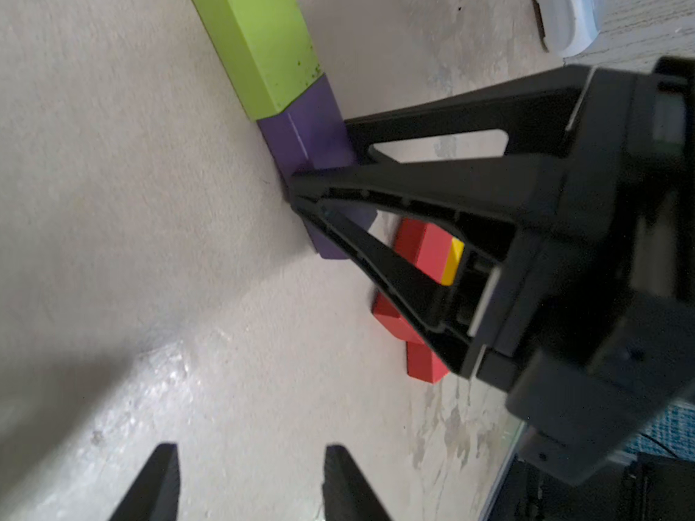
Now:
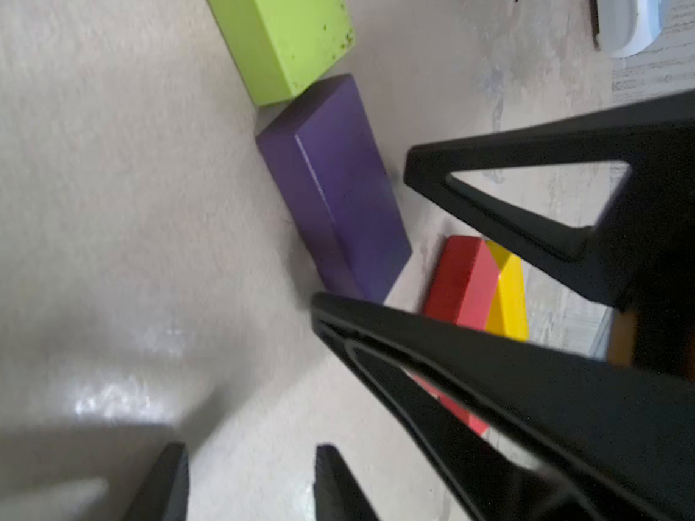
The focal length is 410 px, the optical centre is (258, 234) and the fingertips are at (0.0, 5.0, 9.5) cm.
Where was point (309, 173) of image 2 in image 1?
[296, 140]
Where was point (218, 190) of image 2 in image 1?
[211, 154]
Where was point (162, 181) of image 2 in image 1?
[168, 143]
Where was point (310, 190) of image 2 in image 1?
[295, 150]
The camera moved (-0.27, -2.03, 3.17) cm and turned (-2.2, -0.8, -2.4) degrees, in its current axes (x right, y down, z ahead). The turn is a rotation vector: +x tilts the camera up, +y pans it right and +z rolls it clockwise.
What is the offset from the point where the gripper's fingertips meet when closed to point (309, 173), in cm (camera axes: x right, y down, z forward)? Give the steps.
Match in image 1: (296, 140)
Lens distortion: small
Without the rotation = (296, 140) rotated by (2.2, 0.8, 2.4) degrees = (306, 125)
Parallax in y = 125 - 173 = -48 px
Pixels from centre = 125 - 234 = -109 px
Depth = (focal length · move down - pixels from centre · move ahead) / parallax = (410 · (-2.03) - (-109) · 3.17) / (-48) = (-832.3 - (-345.53)) / (-48) = -486.77 / (-48) = 10.1 cm
Right of the camera = (x - centre x) · depth / focal length = (309 - 258) · 10.1 / 410 = 1.3 cm
Down from the camera = (y - centre y) · depth / focal length = (173 - 234) · 10.1 / 410 = -1.5 cm
From the fingertips = (right, down, depth) - fingertips = (1.3, -1.5, 10.1) - (0.0, 5.0, 9.5) = (1.3, -6.5, 0.6) cm
Is that point where the fingertips would close? no
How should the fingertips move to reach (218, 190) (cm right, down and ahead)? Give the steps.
Match in image 1: (211, 154)
Lens distortion: small
Without the rotation = (211, 154) rotated by (2.2, 0.8, 2.4) degrees = (220, 136)
Parallax in y = 136 - 190 = -54 px
Pixels from centre = 136 - 234 = -98 px
Depth = (focal length · move down - pixels from centre · move ahead) / parallax = (410 · (-2.03) - (-98) · 3.17) / (-54) = (-832.3 - (-310.66)) / (-54) = -521.64 / (-54) = 9.7 cm
Right of the camera = (x - centre x) · depth / focal length = (218 - 258) · 9.7 / 410 = -0.9 cm
Down from the camera = (y - centre y) · depth / focal length = (190 - 234) · 9.7 / 410 = -1.0 cm
From the fingertips = (right, down, depth) - fingertips = (-0.9, -1.0, 9.7) - (0.0, 5.0, 9.5) = (-0.9, -6.0, 0.2) cm
Is that point where the fingertips would close? no
